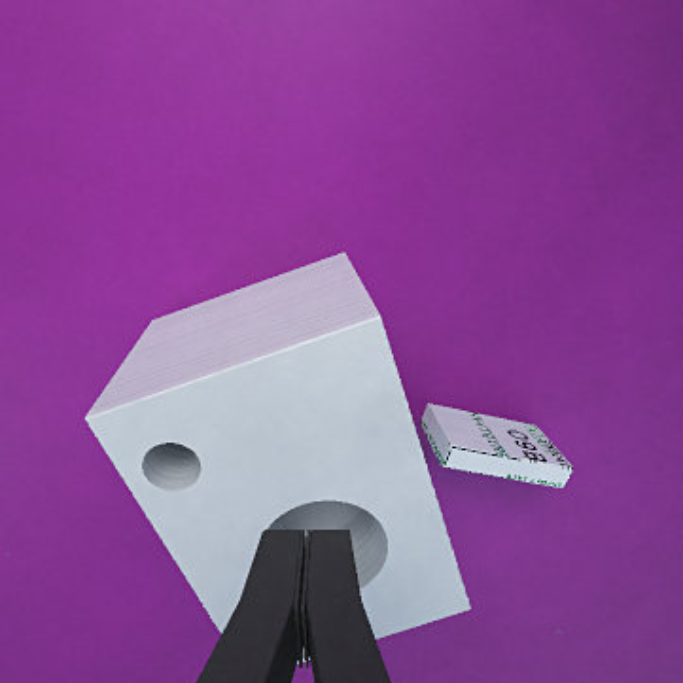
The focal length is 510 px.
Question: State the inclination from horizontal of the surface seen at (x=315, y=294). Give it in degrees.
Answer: 90

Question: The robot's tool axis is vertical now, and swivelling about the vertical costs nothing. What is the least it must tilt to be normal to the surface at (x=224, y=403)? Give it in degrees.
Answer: 0

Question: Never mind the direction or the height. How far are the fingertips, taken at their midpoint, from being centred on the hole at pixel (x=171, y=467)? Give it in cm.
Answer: 4

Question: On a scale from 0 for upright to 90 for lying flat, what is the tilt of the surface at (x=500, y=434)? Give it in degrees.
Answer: 0

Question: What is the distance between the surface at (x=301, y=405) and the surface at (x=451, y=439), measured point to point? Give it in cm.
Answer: 9

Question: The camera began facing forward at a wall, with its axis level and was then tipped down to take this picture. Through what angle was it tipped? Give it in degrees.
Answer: 68

